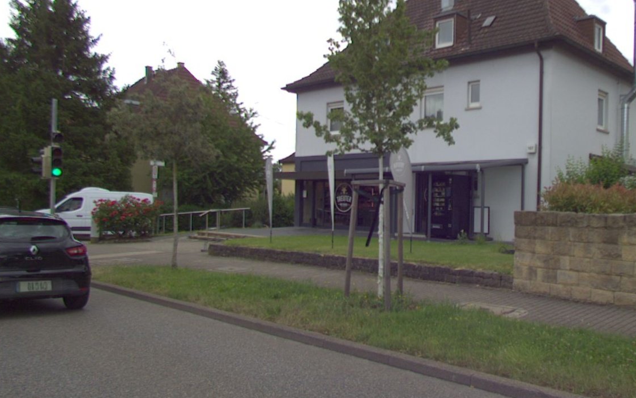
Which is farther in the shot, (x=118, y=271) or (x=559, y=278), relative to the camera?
(x=118, y=271)

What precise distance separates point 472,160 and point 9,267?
583 inches

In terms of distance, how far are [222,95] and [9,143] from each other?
43.3 feet

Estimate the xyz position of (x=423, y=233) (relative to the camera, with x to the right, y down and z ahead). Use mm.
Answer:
(4001, 1247, 20885)

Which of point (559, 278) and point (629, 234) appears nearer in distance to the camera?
point (629, 234)

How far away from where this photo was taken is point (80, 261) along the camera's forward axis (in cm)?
846

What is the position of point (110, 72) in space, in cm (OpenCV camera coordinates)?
(-1152, -697, 3371)

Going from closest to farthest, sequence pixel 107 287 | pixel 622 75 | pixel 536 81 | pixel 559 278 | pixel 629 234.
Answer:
pixel 629 234
pixel 559 278
pixel 107 287
pixel 536 81
pixel 622 75

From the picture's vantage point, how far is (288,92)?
87.1ft

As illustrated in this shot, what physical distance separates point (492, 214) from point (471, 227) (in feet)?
2.77

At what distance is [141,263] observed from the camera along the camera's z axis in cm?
1533

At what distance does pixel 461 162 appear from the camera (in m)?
19.4

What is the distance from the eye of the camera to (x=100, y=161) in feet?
111

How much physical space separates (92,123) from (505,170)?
24.5 meters

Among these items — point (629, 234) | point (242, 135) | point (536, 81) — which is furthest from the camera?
point (242, 135)

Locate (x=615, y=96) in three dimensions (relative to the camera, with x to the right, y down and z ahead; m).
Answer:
(11.47, -3.85, 20.47)

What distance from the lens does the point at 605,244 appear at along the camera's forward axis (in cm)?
804

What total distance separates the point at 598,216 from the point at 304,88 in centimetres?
1893

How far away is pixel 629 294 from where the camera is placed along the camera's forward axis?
7785 mm

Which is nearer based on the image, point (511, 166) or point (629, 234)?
point (629, 234)

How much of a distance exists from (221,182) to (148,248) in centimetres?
1685

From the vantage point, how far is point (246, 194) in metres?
46.4

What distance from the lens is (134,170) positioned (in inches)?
1605
